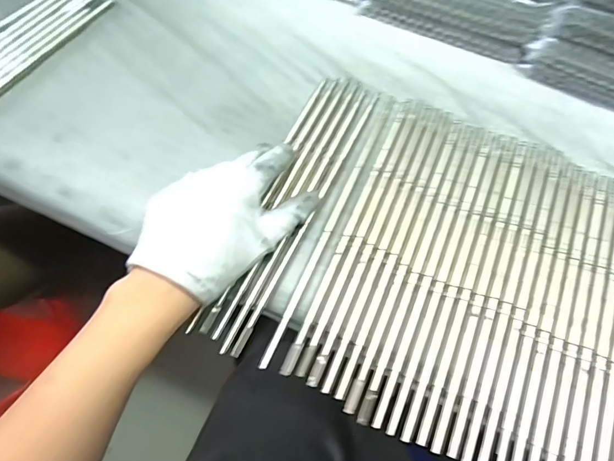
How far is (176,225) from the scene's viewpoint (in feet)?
0.920

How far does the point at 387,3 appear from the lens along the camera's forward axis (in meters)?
0.417

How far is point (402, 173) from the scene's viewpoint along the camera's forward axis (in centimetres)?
34.4

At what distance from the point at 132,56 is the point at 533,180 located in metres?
0.390

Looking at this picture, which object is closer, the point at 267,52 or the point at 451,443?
the point at 451,443

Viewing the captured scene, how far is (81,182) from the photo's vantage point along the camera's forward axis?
354 millimetres

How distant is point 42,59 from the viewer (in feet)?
1.388

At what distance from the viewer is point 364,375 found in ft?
0.913

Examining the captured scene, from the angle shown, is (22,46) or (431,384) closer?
(431,384)

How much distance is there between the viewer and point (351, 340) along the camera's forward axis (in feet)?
0.945

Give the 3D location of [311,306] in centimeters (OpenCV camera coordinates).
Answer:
(0.4, 5.6, 30.0)

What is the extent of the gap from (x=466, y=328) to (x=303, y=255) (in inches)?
5.15

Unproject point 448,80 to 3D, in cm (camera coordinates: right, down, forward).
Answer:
(14.0, -14.8, 39.7)

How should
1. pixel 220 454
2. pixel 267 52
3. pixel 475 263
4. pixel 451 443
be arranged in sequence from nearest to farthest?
1. pixel 451 443
2. pixel 475 263
3. pixel 220 454
4. pixel 267 52

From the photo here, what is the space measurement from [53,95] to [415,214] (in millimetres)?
347

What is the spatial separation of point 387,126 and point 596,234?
19.2 cm

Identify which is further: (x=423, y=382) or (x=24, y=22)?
(x=24, y=22)

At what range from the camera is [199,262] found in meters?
0.268

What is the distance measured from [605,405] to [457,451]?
0.107 m

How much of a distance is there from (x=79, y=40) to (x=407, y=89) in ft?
1.102

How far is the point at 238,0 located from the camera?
445 millimetres

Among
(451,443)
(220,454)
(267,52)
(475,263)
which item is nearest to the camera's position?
(451,443)

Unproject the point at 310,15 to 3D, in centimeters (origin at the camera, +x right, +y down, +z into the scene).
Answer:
(0.5, -23.1, 43.9)
